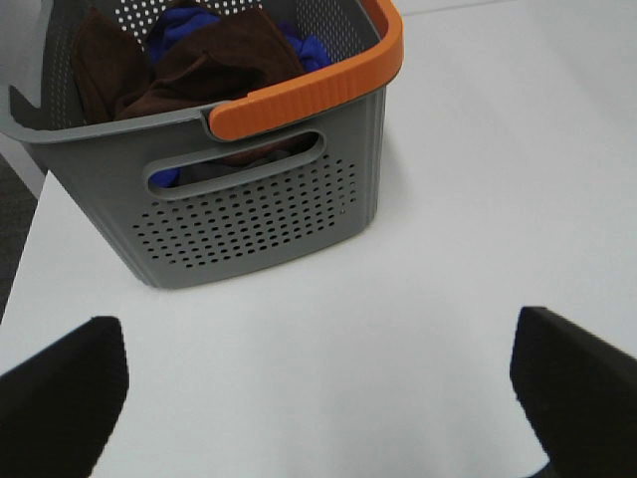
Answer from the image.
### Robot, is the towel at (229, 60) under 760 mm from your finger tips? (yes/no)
yes

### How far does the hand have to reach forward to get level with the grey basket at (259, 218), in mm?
Looks like 249 mm.

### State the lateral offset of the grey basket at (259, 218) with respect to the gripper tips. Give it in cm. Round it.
Probably 4 cm to the left.

